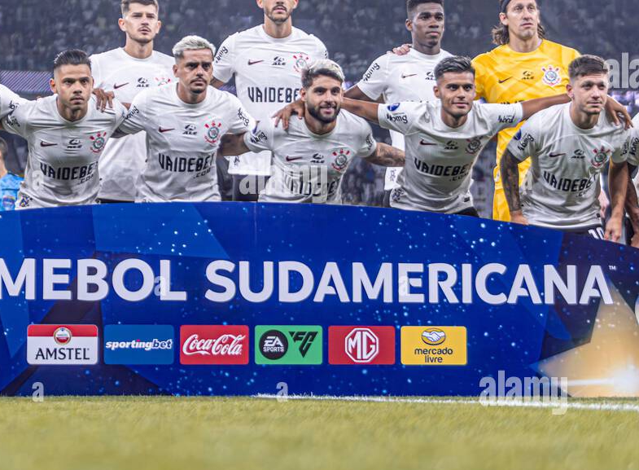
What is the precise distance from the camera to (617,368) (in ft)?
20.9

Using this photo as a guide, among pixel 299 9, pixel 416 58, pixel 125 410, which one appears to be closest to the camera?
pixel 125 410

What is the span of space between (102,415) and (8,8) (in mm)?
18485

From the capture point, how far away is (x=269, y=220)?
617 cm

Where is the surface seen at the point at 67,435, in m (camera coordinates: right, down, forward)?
(-0.87, 0.70, 3.80)

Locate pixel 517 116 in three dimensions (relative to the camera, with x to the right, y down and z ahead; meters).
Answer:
(1.17, -0.70, 6.52)

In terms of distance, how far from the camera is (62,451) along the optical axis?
3316mm

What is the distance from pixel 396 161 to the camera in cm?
676

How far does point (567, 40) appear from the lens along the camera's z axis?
77.1 ft

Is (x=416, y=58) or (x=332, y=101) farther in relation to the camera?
(x=416, y=58)

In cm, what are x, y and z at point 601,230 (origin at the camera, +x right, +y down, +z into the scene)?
(171, -3, 672)

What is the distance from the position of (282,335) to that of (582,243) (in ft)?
5.94

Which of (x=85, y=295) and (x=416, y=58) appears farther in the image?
(x=416, y=58)

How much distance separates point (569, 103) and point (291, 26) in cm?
227

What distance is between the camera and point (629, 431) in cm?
422

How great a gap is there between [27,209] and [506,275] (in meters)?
2.71

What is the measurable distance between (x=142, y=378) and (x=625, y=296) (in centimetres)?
279

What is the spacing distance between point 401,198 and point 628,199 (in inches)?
54.3

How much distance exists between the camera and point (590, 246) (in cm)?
639

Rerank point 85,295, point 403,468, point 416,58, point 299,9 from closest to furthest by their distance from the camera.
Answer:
point 403,468 → point 85,295 → point 416,58 → point 299,9

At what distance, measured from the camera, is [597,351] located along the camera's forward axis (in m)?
6.36

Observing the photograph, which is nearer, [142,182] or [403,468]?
[403,468]

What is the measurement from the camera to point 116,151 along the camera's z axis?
7.47 m
